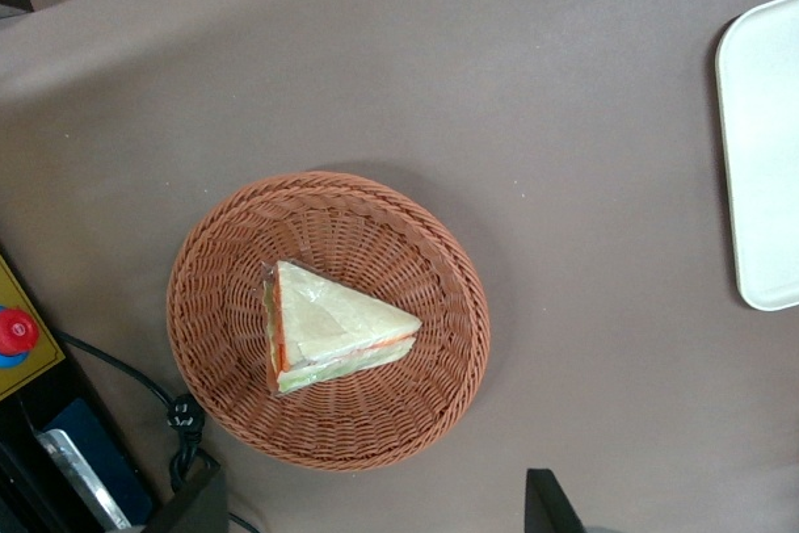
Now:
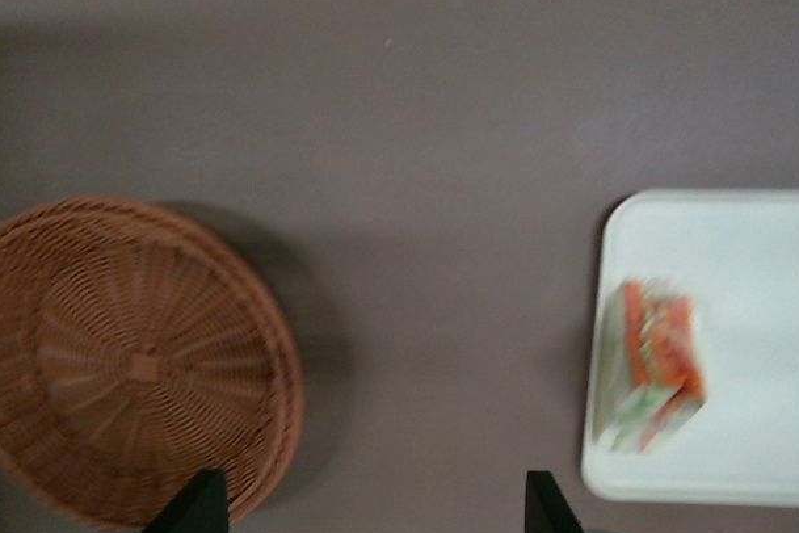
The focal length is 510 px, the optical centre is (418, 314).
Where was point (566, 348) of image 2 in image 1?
[700, 187]
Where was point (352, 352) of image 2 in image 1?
[506, 253]
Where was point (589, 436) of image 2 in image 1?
[739, 265]
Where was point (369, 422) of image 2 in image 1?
[535, 311]
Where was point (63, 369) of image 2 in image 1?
[259, 349]
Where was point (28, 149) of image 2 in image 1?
[176, 164]
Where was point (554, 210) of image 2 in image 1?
[662, 60]
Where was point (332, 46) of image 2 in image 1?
out of view
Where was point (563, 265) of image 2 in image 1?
[682, 110]
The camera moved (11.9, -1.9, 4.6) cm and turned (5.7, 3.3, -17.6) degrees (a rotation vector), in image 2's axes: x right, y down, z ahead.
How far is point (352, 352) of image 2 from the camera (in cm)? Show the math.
Same point in image 1: (506, 253)
Lens distortion: small
Without the rotation = (506, 253) rotated by (-5.7, -3.3, 17.6) degrees = (483, 328)
Disparity in x = 483 − 352 = 131 px
Pixels from centre = 483 − 418 = 65 px
Depth = (focal length × move right − pixels from centre × move ahead) / disparity = (510 × 11.9 − 65 × 4.6) / 131 = (6069 − 299) / 131 = 5770 / 131 = 44.0 cm
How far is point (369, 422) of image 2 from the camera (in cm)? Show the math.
Same point in image 1: (535, 311)
Lens distortion: small
Without the rotation = (535, 311) rotated by (-5.7, -3.3, 17.6) degrees = (493, 392)
Disparity in x = 493 − 369 = 124 px
Pixels from centre = 493 − 418 = 75 px
Depth = (focal length × move right − pixels from centre × move ahead) / disparity = (510 × 11.9 − 75 × 4.6) / 124 = (6069 − 345) / 124 = 5724 / 124 = 46.2 cm
